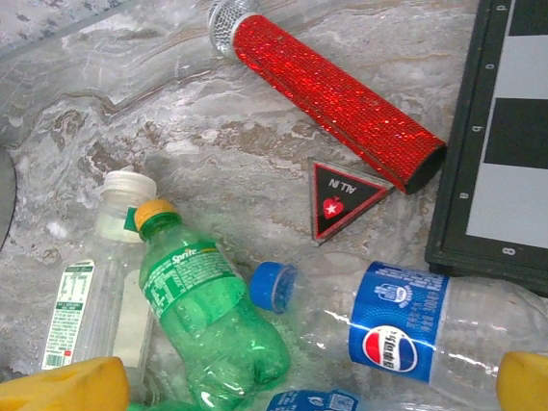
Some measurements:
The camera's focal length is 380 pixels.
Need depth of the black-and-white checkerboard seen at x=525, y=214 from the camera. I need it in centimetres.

About 18.8 cm from the camera.

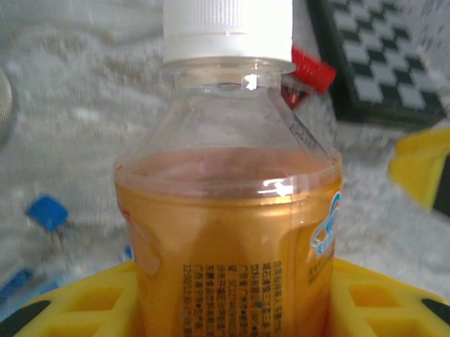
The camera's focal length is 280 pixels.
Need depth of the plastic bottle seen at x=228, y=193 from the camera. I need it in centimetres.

About 5.0 cm from the camera.

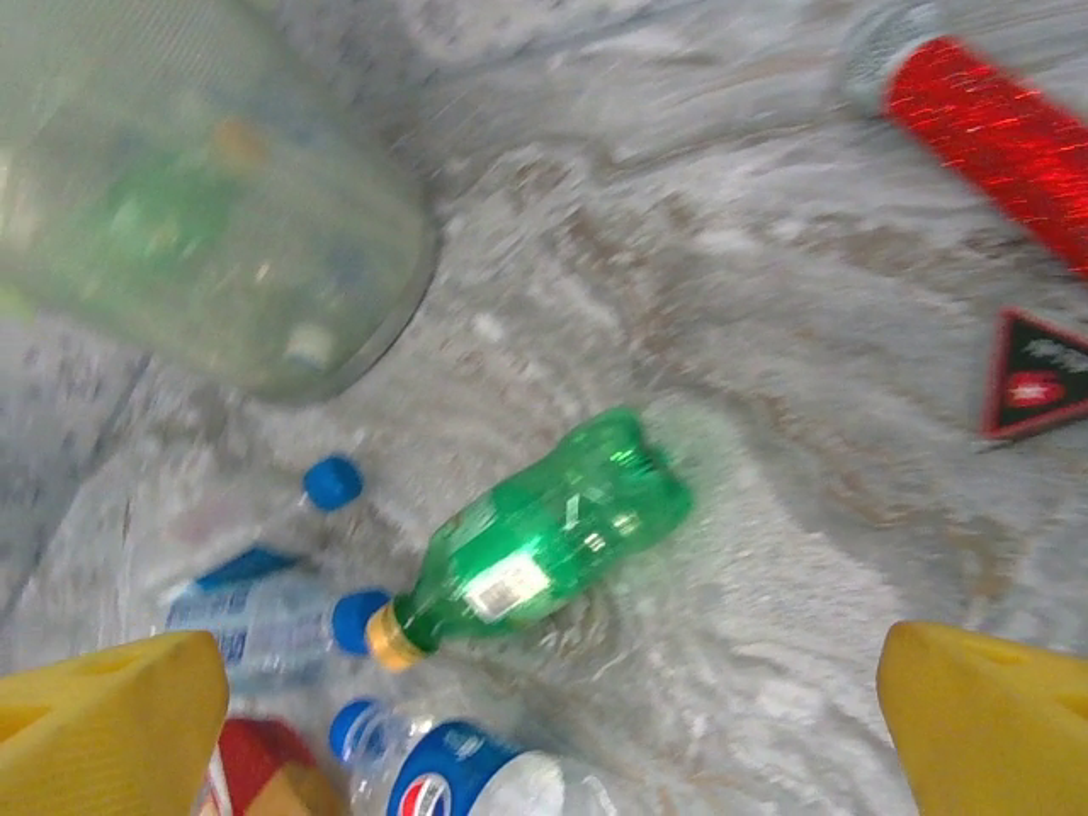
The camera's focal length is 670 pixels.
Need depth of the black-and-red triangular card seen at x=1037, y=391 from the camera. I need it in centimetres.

About 24.3 cm from the camera.

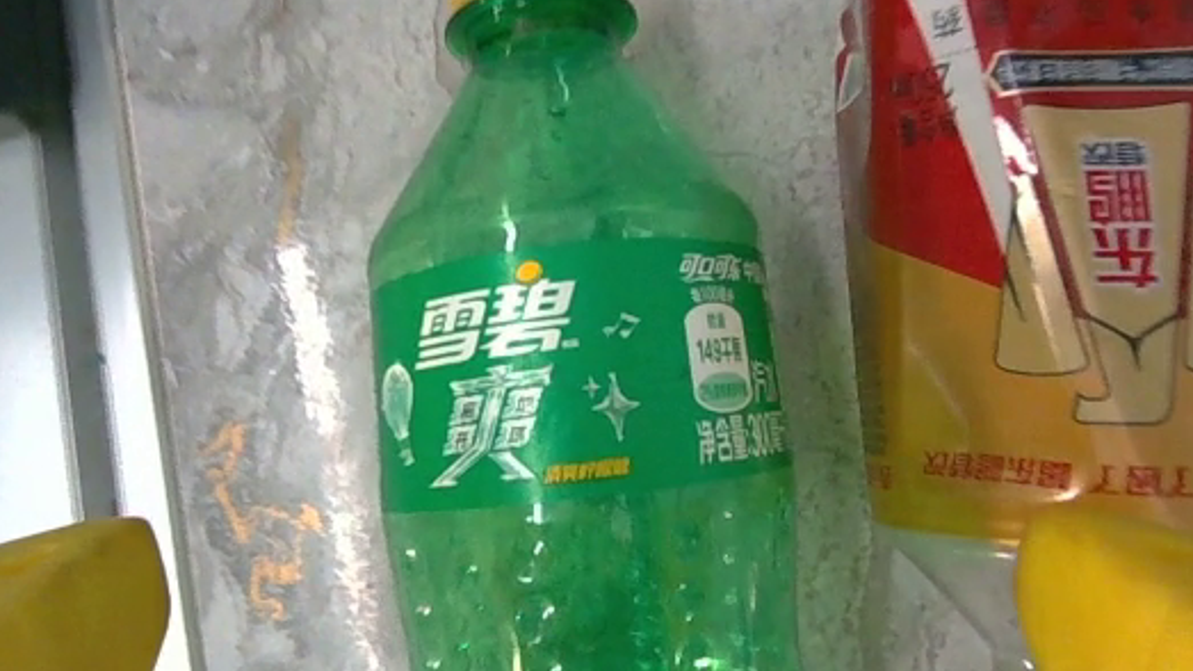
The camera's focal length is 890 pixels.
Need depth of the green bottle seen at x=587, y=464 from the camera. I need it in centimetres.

About 10.8 cm from the camera.

